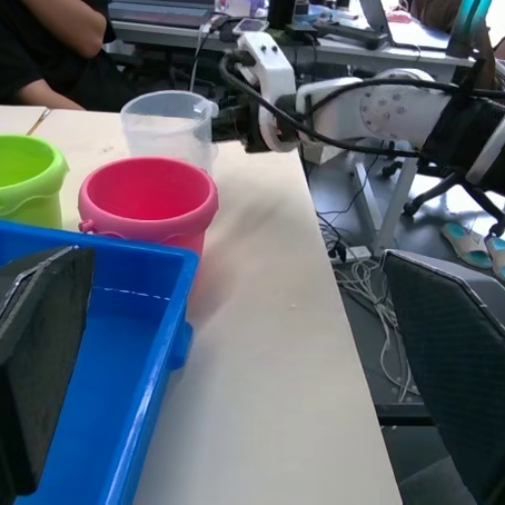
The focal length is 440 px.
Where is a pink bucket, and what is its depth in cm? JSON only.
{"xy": [157, 199], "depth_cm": 40.7}
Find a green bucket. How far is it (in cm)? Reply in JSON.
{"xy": [19, 192], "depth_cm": 34.0}
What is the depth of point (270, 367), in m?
0.34
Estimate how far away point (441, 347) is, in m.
0.08
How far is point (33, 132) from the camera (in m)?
0.64
